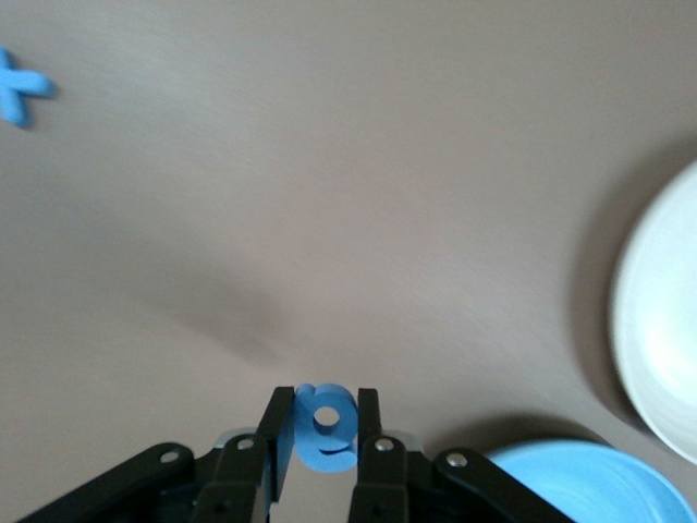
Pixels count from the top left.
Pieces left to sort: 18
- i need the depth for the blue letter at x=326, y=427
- ~6.0 in.
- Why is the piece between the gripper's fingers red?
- The piece between the fingers is blue, not red.
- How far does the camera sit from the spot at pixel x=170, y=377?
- ~9.2 in.
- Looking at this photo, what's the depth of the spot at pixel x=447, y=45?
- ~9.1 in.
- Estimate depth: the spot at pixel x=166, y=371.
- ~9.1 in.
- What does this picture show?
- A black gripper holds a small blue letter-like piece over a plain greyish surface, with another blue piece at the top left and parts of a white round dish and a light blue one at the right.
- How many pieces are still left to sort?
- 18 pieces
